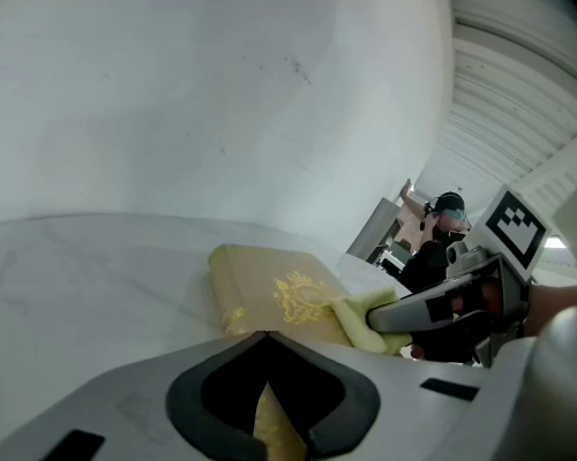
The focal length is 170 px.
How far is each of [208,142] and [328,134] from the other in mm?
287

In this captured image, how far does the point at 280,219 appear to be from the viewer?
1.489ft

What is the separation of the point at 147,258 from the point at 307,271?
0.623 ft

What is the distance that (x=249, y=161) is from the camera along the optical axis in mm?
299

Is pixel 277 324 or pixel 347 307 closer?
pixel 277 324

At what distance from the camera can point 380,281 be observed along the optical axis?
519 mm

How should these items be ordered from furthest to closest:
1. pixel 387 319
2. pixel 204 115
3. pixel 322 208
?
1. pixel 322 208
2. pixel 204 115
3. pixel 387 319

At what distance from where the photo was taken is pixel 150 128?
0.16m

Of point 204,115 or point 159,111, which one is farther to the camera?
point 204,115

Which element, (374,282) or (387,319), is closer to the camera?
(387,319)

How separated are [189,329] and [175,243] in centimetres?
12.3

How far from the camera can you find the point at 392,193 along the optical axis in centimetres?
115.7

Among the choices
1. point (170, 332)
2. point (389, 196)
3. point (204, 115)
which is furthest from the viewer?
point (389, 196)

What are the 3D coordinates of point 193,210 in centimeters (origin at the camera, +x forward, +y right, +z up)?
(26.8, -15.9, 3.7)

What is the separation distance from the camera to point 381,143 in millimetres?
615

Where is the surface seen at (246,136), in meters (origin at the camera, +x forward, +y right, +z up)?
(0.267, -0.065, 0.157)

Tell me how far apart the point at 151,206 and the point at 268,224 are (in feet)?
0.86

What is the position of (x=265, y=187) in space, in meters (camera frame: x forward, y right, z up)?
(0.358, -0.045, 0.091)

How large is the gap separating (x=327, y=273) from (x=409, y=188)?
1.52 meters

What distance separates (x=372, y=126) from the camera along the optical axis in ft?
1.66

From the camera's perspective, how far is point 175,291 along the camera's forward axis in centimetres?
14.2

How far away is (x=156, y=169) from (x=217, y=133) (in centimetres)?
10.4

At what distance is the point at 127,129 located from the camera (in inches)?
5.63
